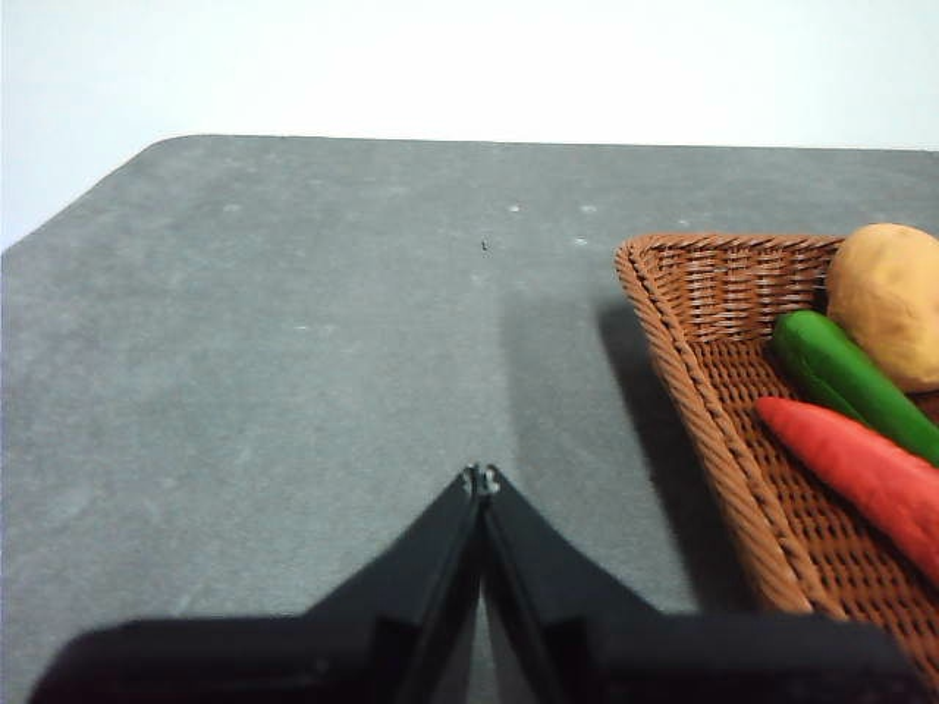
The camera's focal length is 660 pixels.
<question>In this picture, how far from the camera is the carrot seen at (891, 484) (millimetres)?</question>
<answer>252</answer>
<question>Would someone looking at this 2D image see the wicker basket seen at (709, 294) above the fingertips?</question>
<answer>Yes</answer>
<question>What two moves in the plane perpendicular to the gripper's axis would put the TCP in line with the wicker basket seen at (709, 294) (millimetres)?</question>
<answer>right: 131; down: 30</answer>
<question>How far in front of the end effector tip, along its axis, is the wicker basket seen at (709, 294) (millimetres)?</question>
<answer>255</answer>
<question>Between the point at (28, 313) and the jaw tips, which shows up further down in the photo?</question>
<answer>The jaw tips</answer>
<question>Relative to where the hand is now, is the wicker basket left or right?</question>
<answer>right</answer>
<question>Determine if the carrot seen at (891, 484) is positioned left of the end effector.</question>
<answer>No</answer>
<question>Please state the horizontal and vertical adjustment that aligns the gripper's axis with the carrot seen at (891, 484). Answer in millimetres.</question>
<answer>right: 155; down: 63</answer>
